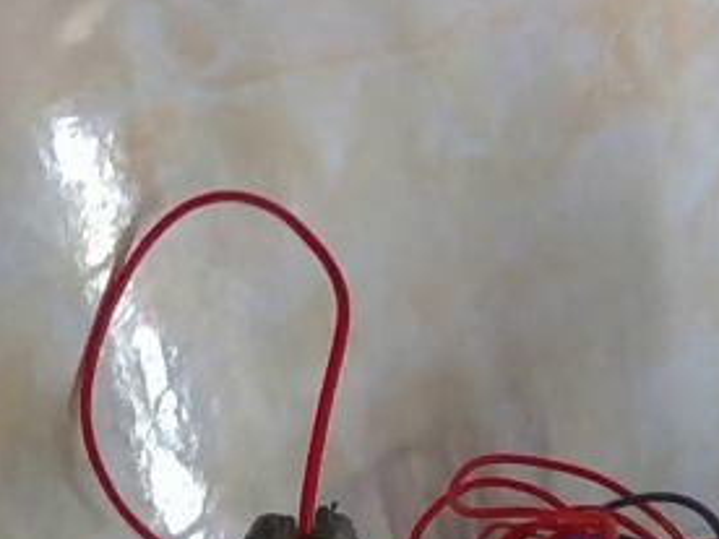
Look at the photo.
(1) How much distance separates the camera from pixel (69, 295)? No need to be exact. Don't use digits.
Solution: seventeen centimetres
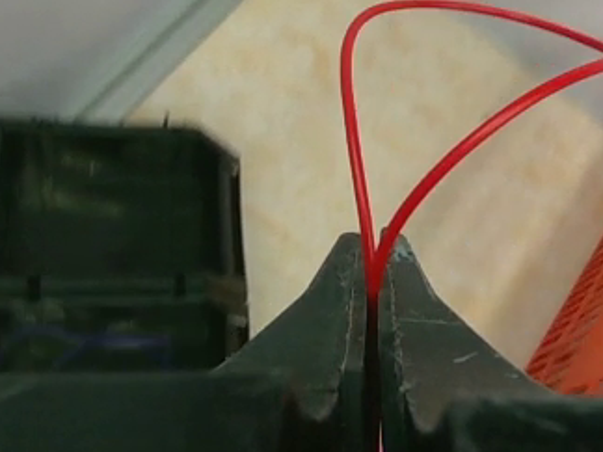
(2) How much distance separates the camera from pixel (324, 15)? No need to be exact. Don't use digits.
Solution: seventy-one centimetres
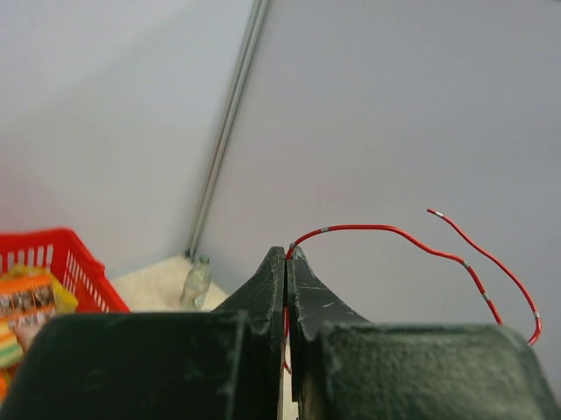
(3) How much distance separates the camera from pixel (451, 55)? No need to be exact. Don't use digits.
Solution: sixty-seven centimetres
